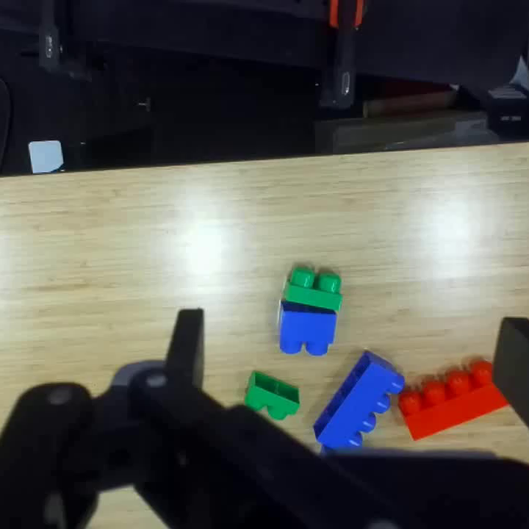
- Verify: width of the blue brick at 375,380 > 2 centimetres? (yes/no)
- yes
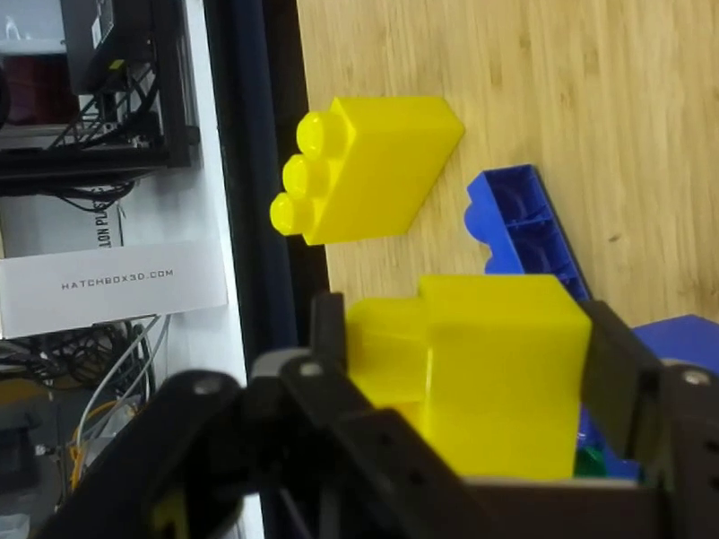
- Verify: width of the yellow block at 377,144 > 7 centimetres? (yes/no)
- yes
